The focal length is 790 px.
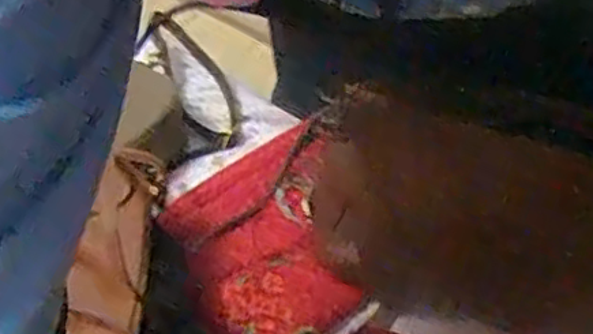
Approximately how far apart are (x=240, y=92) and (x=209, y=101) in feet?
0.123

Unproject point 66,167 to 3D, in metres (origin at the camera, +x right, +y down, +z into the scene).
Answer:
(-0.101, 0.000, 0.345)

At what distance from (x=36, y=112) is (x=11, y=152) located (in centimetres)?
2.0

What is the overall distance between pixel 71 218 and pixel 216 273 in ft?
1.021

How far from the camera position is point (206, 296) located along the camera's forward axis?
2.118 ft

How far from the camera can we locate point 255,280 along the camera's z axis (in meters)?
0.674

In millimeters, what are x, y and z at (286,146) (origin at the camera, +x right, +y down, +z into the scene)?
(-10, -21, 802)

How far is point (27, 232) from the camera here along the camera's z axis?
1.139ft

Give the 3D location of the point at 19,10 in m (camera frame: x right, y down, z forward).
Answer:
(-0.103, -0.059, 0.289)

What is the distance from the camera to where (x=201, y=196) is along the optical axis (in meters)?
0.732

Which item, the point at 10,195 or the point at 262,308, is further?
the point at 262,308

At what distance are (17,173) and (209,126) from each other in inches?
21.10

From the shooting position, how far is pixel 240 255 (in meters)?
0.685

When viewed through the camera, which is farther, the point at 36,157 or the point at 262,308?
the point at 262,308

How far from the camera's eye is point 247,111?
33.93 inches

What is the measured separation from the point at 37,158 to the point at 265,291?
368 mm

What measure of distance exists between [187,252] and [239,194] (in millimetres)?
102

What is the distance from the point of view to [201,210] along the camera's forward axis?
724 mm

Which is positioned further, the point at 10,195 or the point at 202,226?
the point at 202,226

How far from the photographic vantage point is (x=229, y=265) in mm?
673

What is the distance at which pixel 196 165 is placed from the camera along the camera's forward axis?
0.800 metres
